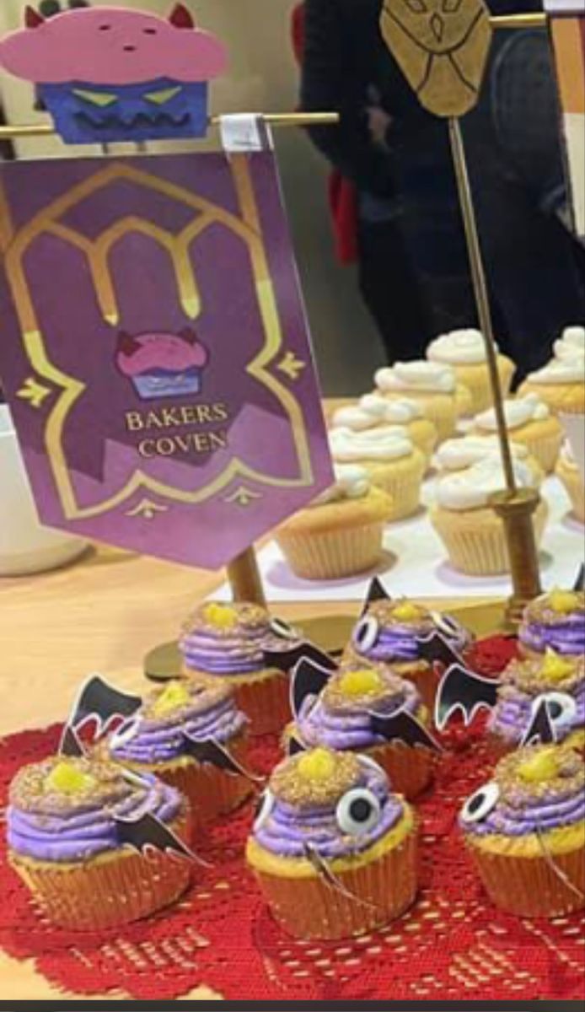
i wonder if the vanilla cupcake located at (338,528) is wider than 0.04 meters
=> yes
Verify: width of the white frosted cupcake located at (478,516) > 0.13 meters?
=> no
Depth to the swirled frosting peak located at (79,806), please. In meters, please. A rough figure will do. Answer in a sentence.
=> The camera is 1.0 meters from the swirled frosting peak located at (79,806).
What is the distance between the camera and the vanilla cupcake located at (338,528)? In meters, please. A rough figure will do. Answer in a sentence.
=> I'd say 1.4 meters.
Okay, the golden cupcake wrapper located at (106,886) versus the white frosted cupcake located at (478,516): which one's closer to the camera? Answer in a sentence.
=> The golden cupcake wrapper is nearer the lens.
